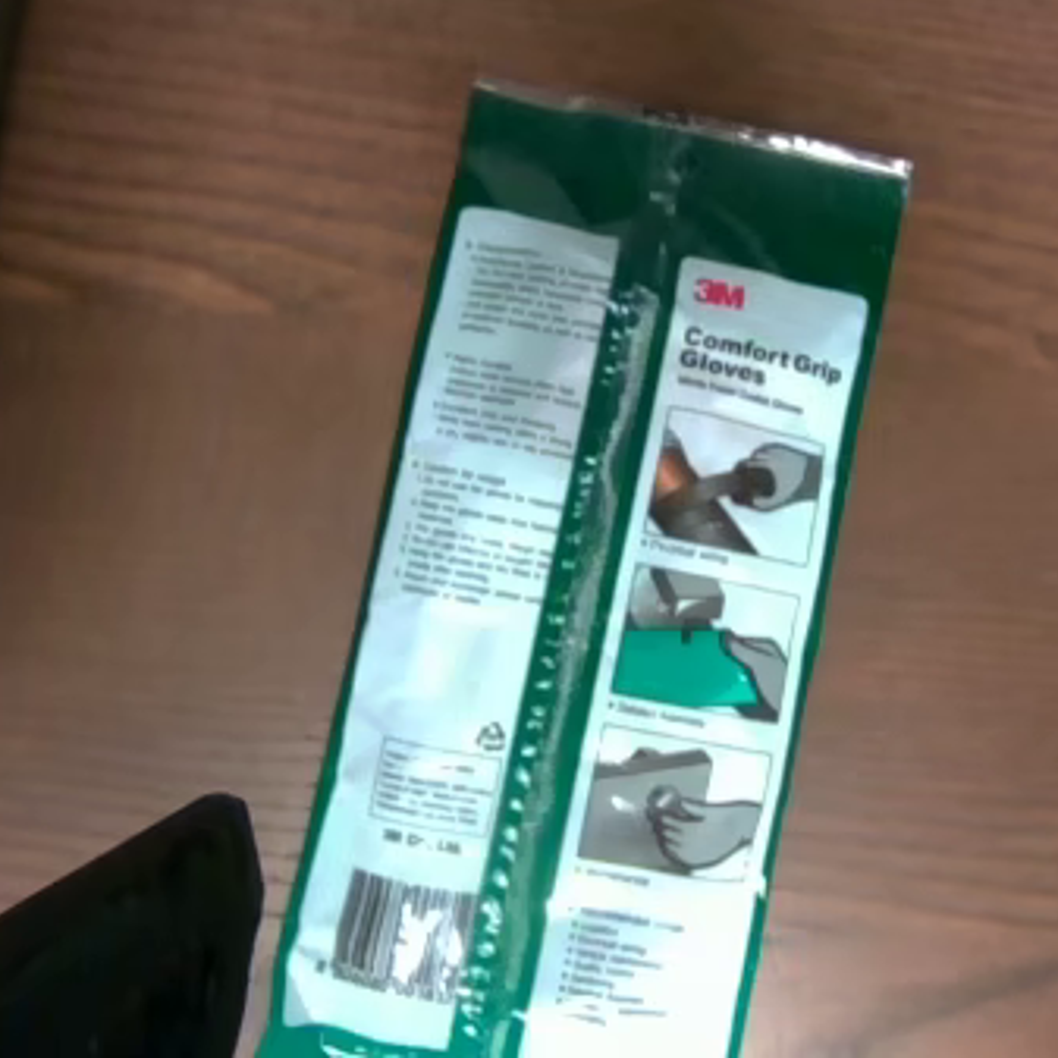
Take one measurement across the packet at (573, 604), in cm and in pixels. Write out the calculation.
Actual span ≈ 13.9 cm
Edges: (371, 565), (814, 651)
Apparent span = √((814 − 371)² + (651 − 565)²) = 451 px
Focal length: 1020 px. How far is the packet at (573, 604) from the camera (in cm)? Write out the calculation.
Depth = focal length × actual span / apparent span = 1020 × 13.9 / 451 = 31.4 cm
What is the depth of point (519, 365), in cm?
31.5
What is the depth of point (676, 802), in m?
0.308
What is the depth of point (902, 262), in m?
0.334
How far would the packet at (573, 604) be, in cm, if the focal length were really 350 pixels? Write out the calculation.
Depth = focal length × actual span / apparent span = 350 × 13.9 / 451 = 10.8 cm
